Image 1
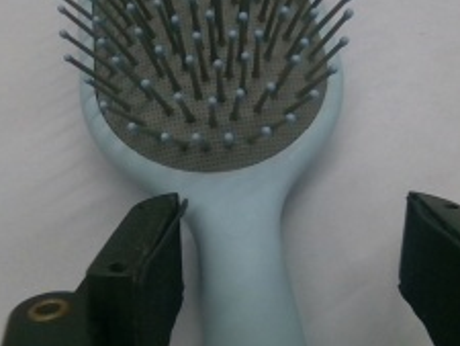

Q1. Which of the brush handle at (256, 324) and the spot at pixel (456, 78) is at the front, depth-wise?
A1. The brush handle at (256, 324).

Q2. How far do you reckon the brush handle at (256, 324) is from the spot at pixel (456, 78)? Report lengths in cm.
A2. 10.4 centimetres.

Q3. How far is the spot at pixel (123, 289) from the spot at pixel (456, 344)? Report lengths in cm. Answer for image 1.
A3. 5.7 centimetres.

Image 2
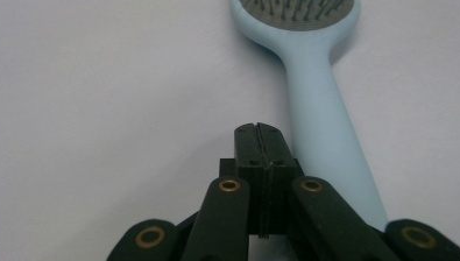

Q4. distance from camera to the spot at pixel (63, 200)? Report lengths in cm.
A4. 11.8 centimetres.

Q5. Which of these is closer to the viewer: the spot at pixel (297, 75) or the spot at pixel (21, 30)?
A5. The spot at pixel (297, 75).

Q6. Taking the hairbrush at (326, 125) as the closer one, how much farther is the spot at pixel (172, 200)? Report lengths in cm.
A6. 2.2 centimetres.

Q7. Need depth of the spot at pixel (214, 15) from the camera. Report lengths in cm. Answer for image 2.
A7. 16.6 centimetres.

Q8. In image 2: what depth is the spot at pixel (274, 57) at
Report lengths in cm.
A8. 14.3 centimetres.

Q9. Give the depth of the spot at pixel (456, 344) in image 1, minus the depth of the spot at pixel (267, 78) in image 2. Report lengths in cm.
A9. -6.2 centimetres.

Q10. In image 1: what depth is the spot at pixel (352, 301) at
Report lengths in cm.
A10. 11.4 centimetres.

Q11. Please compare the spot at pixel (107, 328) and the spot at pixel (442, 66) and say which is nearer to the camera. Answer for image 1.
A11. The spot at pixel (107, 328).

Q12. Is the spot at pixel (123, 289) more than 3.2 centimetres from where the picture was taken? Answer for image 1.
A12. Yes.

